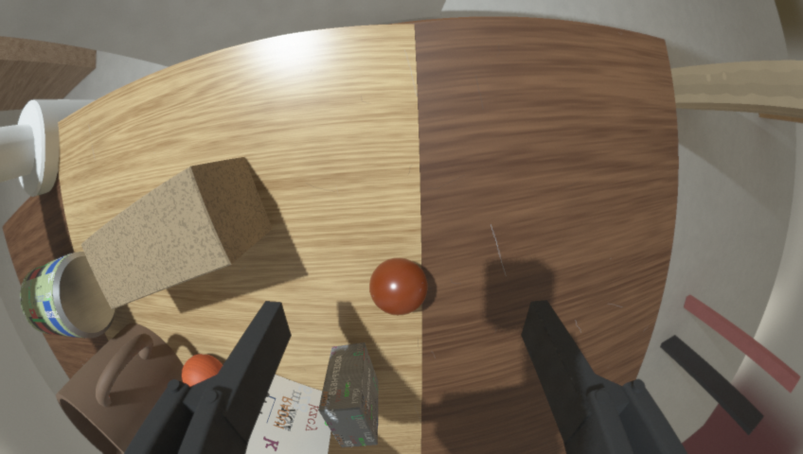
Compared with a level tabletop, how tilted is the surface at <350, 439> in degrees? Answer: 0
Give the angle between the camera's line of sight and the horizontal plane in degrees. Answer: 73
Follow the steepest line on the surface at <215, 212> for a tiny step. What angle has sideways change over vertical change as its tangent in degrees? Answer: 0
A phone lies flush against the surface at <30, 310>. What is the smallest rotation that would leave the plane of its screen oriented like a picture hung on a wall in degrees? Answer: 83
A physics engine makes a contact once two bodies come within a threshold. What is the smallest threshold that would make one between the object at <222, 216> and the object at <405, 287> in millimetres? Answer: 60
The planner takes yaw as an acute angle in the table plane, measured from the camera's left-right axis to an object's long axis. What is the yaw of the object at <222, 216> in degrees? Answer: 18
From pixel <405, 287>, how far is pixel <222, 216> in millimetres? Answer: 89
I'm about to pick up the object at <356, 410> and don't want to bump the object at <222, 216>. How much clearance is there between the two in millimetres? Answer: 85
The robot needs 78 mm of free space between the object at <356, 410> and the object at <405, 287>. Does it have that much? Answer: no
